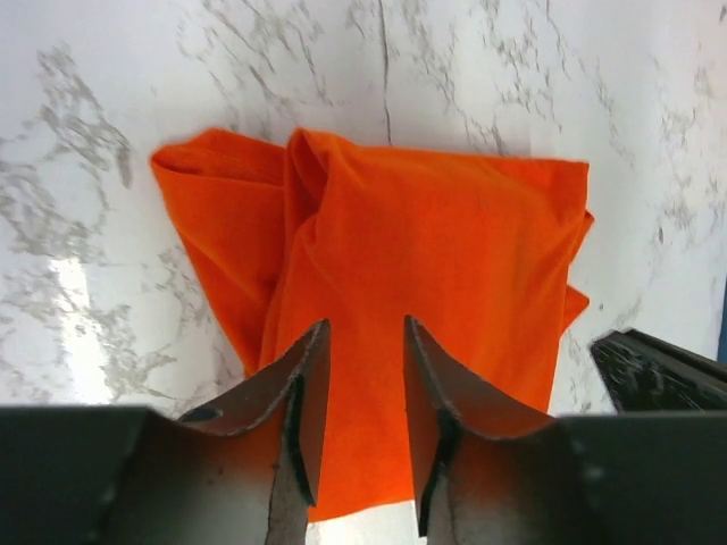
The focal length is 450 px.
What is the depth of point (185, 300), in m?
0.223
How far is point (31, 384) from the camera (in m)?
0.202
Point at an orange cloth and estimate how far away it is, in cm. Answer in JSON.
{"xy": [307, 232], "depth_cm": 18.8}
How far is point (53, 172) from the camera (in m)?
0.192
